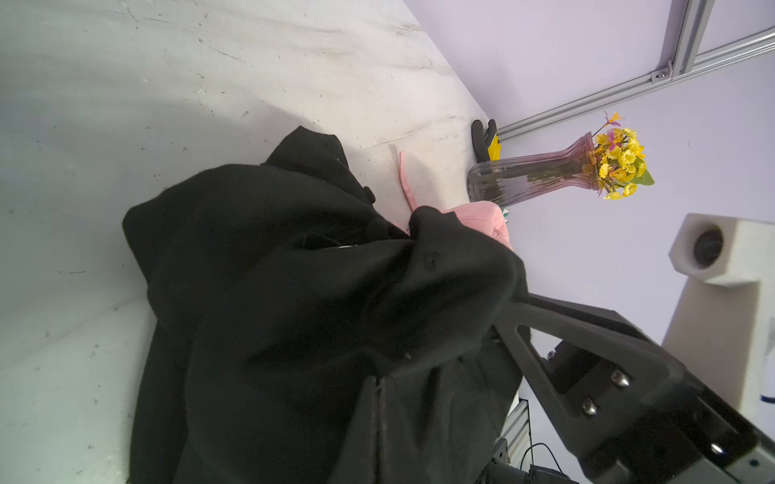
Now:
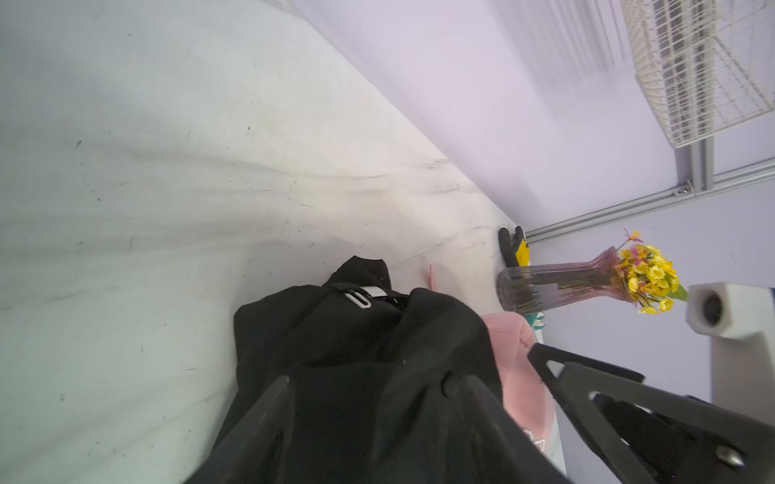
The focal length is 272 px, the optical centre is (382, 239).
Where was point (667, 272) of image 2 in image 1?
[638, 157]
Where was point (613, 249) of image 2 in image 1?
[589, 135]
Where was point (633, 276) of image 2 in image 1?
[605, 162]
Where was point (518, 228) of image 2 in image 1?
[492, 121]
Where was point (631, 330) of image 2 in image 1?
[584, 222]
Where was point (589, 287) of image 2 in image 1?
[559, 177]
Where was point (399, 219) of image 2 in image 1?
[361, 94]
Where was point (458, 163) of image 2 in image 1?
[431, 34]
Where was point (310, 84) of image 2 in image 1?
out of view
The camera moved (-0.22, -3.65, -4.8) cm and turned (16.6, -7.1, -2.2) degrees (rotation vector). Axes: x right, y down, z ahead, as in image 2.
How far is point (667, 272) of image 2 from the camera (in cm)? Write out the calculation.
In image 1: (638, 157)
Lens distortion: small
With the camera's turn undone = (638, 157) rotated by (-16.6, 7.1, 2.2) degrees = (699, 244)
Shift in x = 699 - 667 = 32 px
Pixels from centre = 699 - 382 = 317 px
Depth = (focal length × move right - pixels from centre × move ahead) / shift = (272 × (-0.22) - 317 × (-4.8)) / 32 = (-59.84 - (-1521.6)) / 32 = 1461.76 / 32 = 45.7 cm
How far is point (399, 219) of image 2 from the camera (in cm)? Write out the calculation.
In image 1: (361, 94)
Lens distortion: small, but non-square pixels can throw off triangulation
Depth ≈ 42.6 cm
